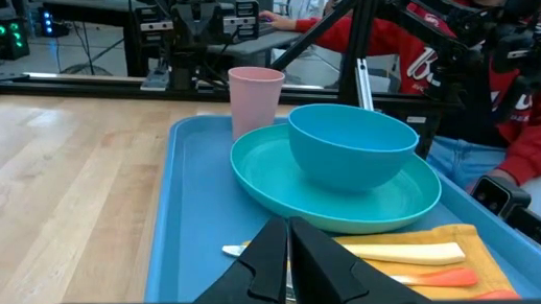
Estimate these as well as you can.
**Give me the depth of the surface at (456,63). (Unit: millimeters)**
Close to 775 millimeters.

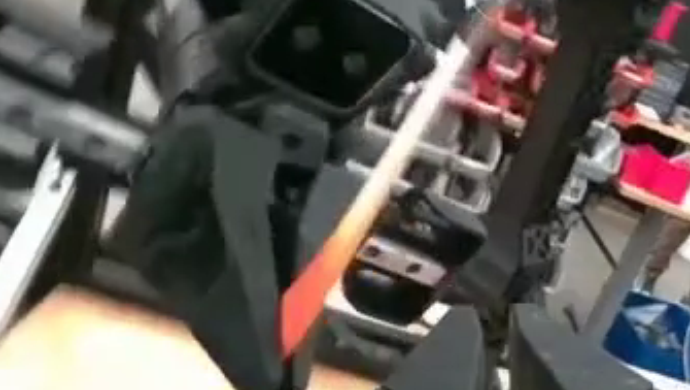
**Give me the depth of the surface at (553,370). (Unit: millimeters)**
Close to 77 millimeters.

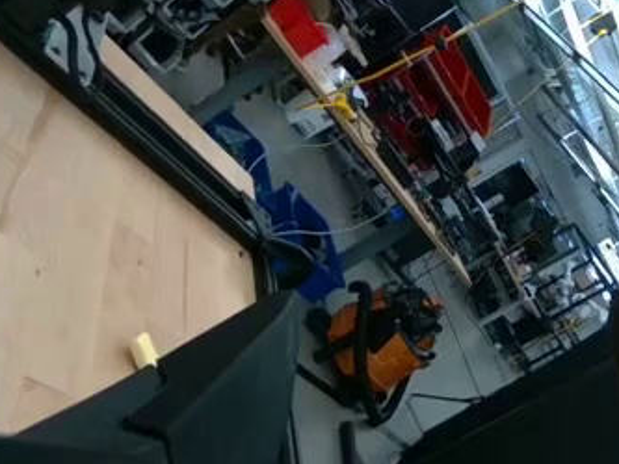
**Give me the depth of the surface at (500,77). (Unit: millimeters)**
Close to 4828 millimeters.

